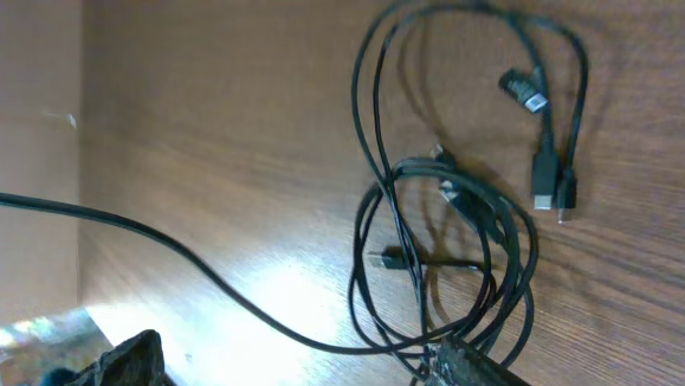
The small plug at <568, 182>: lateral and vertical shift needed to align the TCP?
A. left 137 millimetres / up 3 millimetres
B. right 137 millimetres / up 3 millimetres
B.

After going 60 millimetres forward, am I still short of the small plug at <568, 182>?
A. Yes
B. No
A.

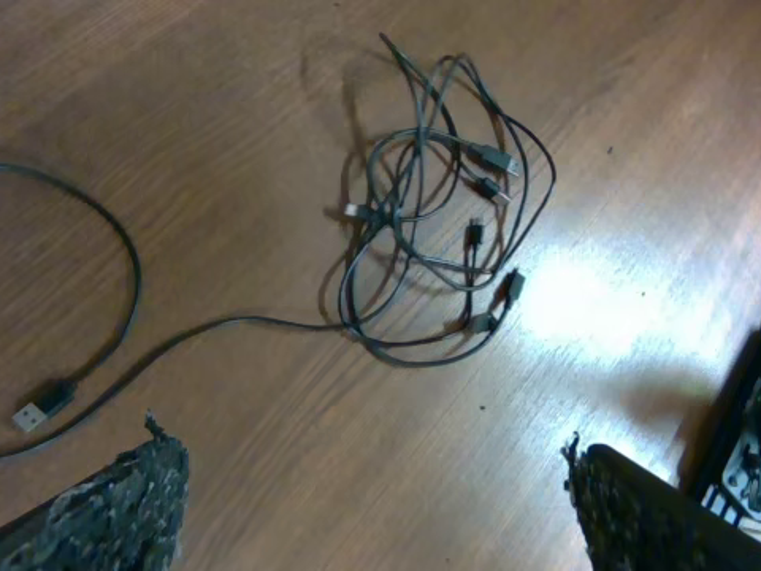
After going 380 millimetres forward, am I still short of the small plug at <54, 395>?
A. No
B. Yes
A.

